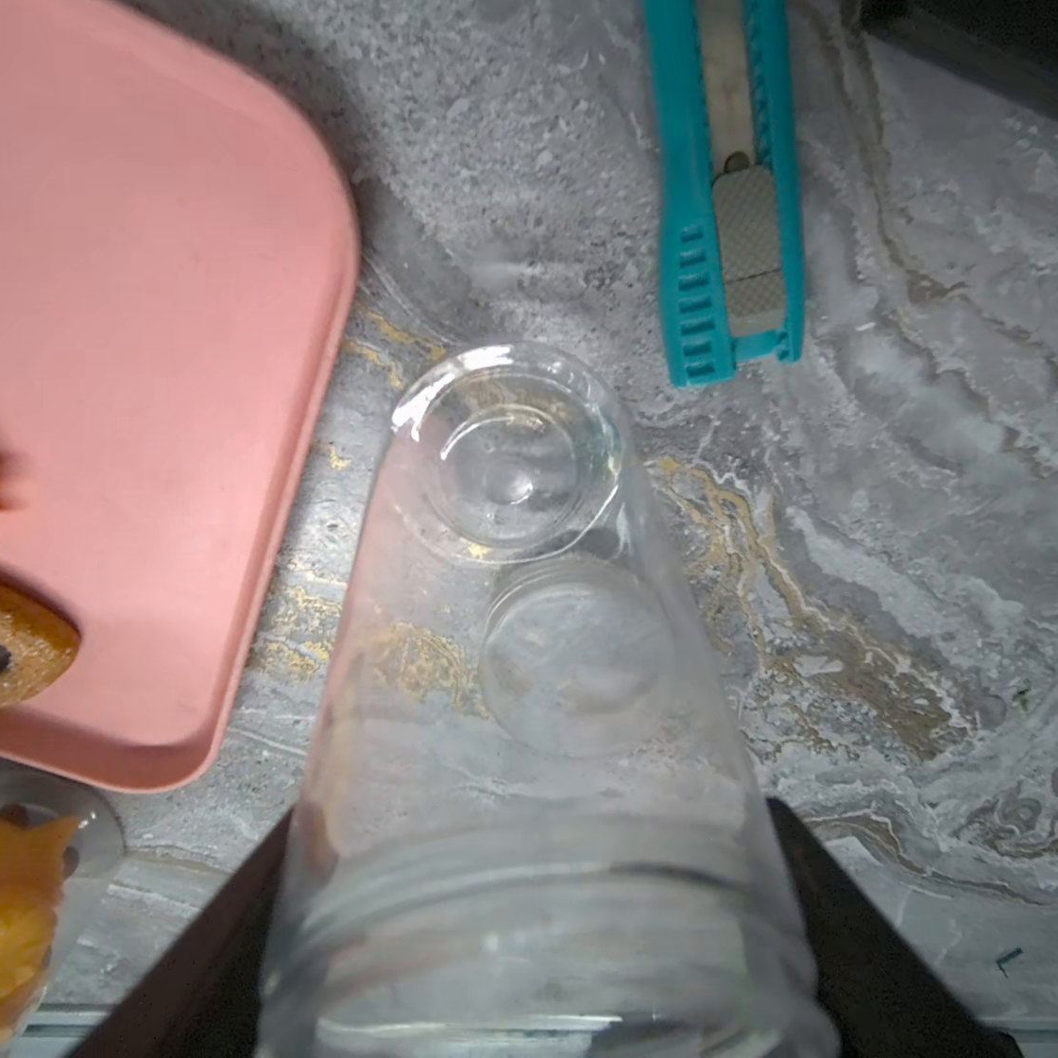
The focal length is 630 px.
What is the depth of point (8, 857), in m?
0.216
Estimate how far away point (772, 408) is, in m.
0.177
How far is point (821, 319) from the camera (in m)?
0.168
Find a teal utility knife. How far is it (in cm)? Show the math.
Location: (716, 25)
Edge pixels: (661, 155), (795, 146)
Span in the image = √((795 - 661)² + (155 - 146)²) = 134 px
Actual span ≈ 3.0 cm
Depth = focal length · actual span / span in the image = 630 · 3.0 / 134 = 14.1 cm
